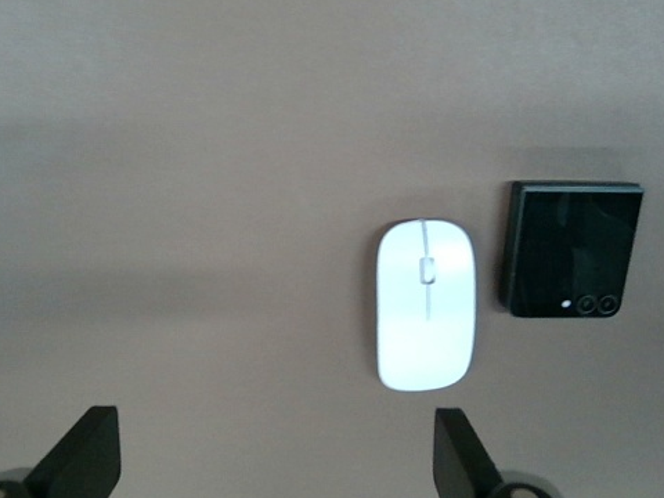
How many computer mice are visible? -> There is one computer mouse visible.
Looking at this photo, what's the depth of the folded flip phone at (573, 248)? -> 32.3 cm
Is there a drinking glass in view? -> No, there is no drinking glass in view.
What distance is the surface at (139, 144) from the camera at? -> 29.9 cm
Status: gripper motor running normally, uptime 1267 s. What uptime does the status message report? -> The reported uptime is 1267 s.
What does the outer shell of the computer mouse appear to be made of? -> Smooth white plastic
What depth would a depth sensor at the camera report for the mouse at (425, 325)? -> 31.9 cm
